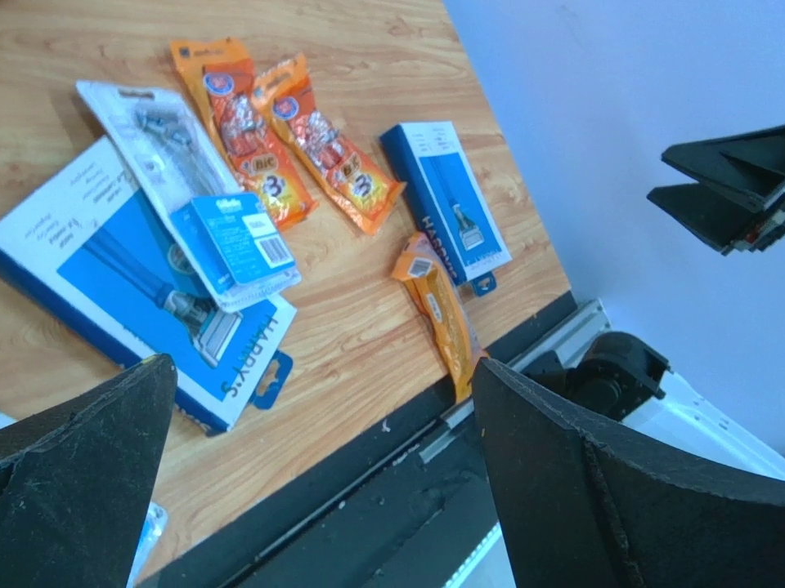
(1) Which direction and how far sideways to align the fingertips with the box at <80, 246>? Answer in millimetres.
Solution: left: 154
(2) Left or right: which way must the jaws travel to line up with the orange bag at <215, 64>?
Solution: left
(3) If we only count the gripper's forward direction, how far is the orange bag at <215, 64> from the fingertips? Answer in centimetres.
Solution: 36.9
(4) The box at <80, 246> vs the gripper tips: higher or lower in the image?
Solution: higher
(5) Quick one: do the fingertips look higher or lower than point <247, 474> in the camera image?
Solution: higher
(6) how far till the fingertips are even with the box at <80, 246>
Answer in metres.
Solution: 0.154
